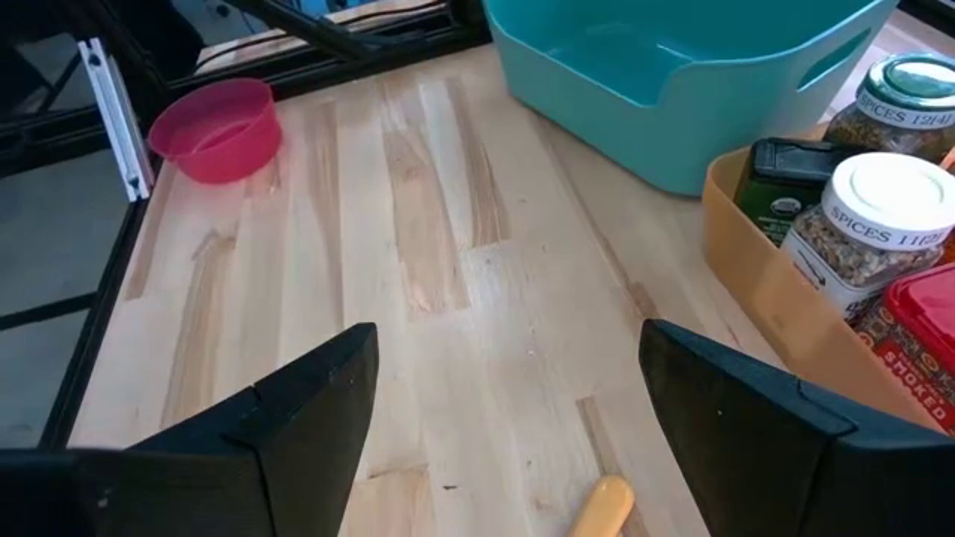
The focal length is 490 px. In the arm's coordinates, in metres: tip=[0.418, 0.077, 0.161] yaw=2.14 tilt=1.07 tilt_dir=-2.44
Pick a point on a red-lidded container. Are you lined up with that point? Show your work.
Red-lidded container: pixel (906, 327)
Spot straight below the gripper: (575, 520)
Error right in the picture ≈ 0.141 m
Error up in the picture ≈ 0.048 m
Picture right, in the arm's axes = (cos(yaw), sin(yaw)) = (cos(2.14), sin(2.14)) = (-0.539, 0.842)
Picture up, in the arm's axes = (-sin(yaw), cos(yaw)) = (-0.842, -0.539)
Move = error right × picture right + error up × picture up = 0.141 × (-0.539, 0.842) + 0.048 × (-0.842, -0.539) = (-0.116, 0.093) m
Goal = tip + move = (0.418, 0.077) + (-0.116, 0.093) = (0.302, 0.170) m
Length of the move = √((-0.116)² + 0.093²) = 0.149 m
Lined up (within 0.02 m)? 0.149 ≥ 0.02, so no
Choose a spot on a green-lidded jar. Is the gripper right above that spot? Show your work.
Green-lidded jar: pixel (897, 120)
Spot straight below the gripper: (575, 520)
Error right in the picture ≈ 0.176 m
Error up in the picture ≈ 0.144 m
Picture right, in the arm's axes = (cos(yaw), sin(yaw)) = (cos(2.14), sin(2.14)) = (-0.539, 0.842)
Picture up, in the arm's axes = (-sin(yaw), cos(yaw)) = (-0.842, -0.539)
Move = error right × picture right + error up × picture up = 0.176 × (-0.539, 0.842) + 0.144 × (-0.842, -0.539) = (-0.216, 0.071) m
Goal = tip + move = (0.418, 0.077) + (-0.216, 0.071) = (0.202, 0.148) m
Length of the move = √((-0.216)² + 0.071²) = 0.227 m
Lined up (within 0.02 m)? 0.227 ≥ 0.02, so no
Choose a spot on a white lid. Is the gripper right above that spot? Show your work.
White lid: pixel (890, 191)
Spot straight below the gripper: (575, 520)
Error right in the picture ≈ 0.144 m
Error up in the picture ≈ 0.091 m
Picture right, in the arm's axes = (cos(yaw), sin(yaw)) = (cos(2.14), sin(2.14)) = (-0.539, 0.842)
Picture up, in the arm's axes = (-sin(yaw), cos(yaw)) = (-0.842, -0.539)
Move = error right × picture right + error up × picture up = 0.144 × (-0.539, 0.842) + 0.091 × (-0.842, -0.539) = (-0.154, 0.072) m
Goal = tip + move = (0.418, 0.077) + (-0.154, 0.072) = (0.264, 0.149) m
Length of the move = √((-0.154)² + 0.072²) = 0.170 m
Lined up (within 0.02 m)? 0.170 ≥ 0.02, so no
